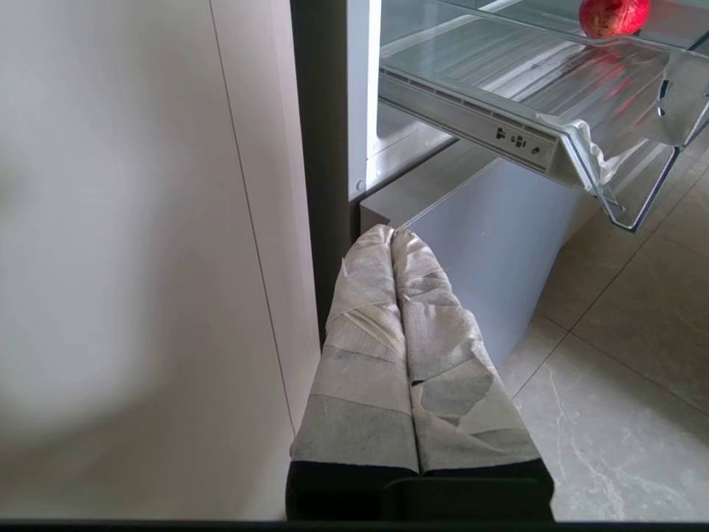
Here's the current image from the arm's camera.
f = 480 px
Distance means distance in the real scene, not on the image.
Question: How far is the point at (665,496) from the point at (647,414)? No need to be exact. Tell me briefly.
Answer: It's about 20cm.

Question: What's the as-the-crow-flies distance from the point at (288,24) to the point at (240,304)? No need to be exact. Tell me briefly.
Answer: roughly 25cm

Question: Could you check which is nearer to the camera, the point at (665,496) or the point at (288,24)? Tell me briefly.
Answer: The nearer one is the point at (288,24).

